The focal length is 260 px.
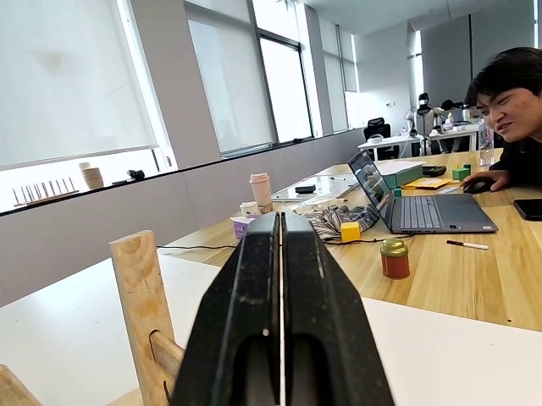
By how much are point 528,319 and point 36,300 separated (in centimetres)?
112.6

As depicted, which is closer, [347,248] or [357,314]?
[357,314]

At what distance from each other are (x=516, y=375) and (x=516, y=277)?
0.244 metres

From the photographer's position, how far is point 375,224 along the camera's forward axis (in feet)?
2.590

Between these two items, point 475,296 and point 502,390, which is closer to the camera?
point 502,390

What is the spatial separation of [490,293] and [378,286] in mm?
178

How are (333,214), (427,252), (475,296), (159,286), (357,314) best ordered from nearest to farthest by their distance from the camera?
(357,314)
(159,286)
(475,296)
(427,252)
(333,214)

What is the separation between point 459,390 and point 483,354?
0.069 m

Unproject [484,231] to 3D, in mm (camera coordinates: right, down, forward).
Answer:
(508, 48, 627)

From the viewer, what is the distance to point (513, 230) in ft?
1.997

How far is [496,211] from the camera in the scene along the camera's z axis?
73.0 cm

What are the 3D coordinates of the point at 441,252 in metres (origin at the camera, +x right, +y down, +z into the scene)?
(0.373, 0.092, 0.582)

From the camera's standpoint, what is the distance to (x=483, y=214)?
0.717 m

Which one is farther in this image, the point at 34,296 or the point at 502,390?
the point at 34,296

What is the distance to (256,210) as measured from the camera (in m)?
1.104

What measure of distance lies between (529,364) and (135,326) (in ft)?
1.445

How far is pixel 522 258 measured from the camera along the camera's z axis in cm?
50.4

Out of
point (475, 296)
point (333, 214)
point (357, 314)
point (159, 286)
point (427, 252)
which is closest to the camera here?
point (357, 314)

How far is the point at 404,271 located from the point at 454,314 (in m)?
0.121

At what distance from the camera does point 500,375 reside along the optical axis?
11.45 inches

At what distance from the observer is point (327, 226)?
0.806 metres

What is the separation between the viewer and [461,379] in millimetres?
299

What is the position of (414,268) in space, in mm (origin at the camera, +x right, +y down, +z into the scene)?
(294, 121, 548)
